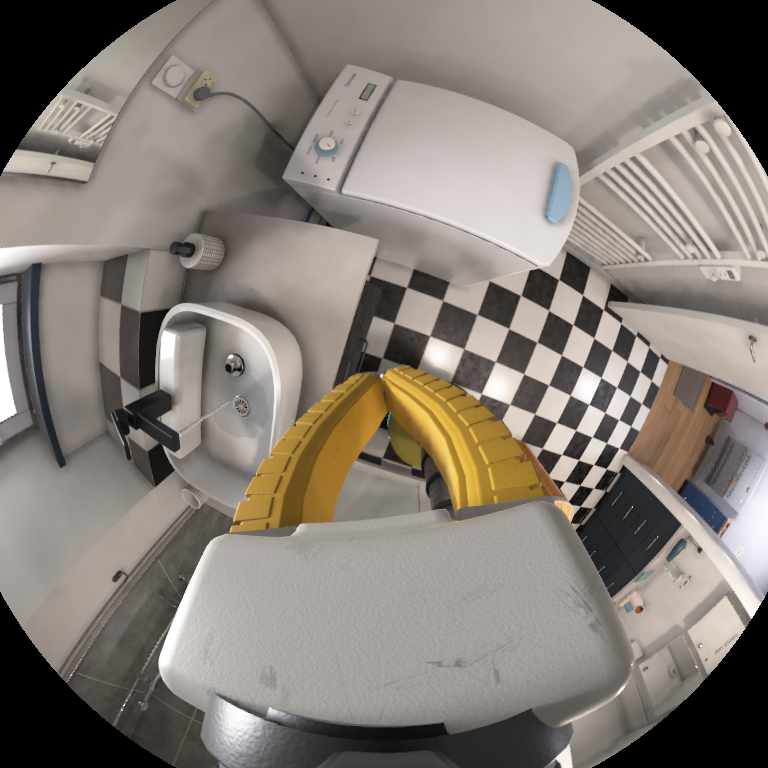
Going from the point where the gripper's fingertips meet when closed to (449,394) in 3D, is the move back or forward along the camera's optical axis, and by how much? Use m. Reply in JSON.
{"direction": "back", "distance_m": 0.055}

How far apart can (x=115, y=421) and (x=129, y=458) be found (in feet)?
0.269

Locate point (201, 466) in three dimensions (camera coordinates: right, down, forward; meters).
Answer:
(-0.504, 0.228, 0.581)

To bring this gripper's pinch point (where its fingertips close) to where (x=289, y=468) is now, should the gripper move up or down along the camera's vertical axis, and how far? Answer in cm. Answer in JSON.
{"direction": "down", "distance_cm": 2.6}

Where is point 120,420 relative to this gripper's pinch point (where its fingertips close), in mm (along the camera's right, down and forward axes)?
(-485, 63, 139)

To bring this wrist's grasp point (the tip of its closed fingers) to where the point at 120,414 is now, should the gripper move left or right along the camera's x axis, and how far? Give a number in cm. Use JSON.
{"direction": "left", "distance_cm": 49.6}

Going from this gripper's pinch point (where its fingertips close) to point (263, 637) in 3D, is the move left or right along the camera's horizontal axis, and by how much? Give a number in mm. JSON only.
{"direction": "left", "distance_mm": 20}

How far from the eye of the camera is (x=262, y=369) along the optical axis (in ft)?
1.742

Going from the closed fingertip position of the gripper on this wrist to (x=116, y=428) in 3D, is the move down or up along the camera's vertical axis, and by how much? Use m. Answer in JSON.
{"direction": "down", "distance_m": 0.075}

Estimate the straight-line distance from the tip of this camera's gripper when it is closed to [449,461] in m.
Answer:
0.091

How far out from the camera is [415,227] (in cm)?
55.4

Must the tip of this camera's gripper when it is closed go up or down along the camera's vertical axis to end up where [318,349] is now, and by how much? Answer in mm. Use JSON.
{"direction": "up", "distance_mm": 76}

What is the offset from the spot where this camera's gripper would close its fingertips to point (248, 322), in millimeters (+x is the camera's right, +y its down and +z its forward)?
(-226, -107, 222)

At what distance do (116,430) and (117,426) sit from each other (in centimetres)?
1.3

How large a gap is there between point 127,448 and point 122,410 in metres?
0.107

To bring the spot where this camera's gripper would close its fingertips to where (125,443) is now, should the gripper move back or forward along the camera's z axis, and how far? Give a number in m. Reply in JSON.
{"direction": "forward", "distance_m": 0.107}

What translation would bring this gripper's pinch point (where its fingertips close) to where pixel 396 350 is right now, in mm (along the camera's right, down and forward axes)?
(67, -183, 1231)

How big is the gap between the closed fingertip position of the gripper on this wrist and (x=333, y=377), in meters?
0.396

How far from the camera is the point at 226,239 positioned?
0.472 metres

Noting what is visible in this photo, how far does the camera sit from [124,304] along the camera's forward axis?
390 millimetres
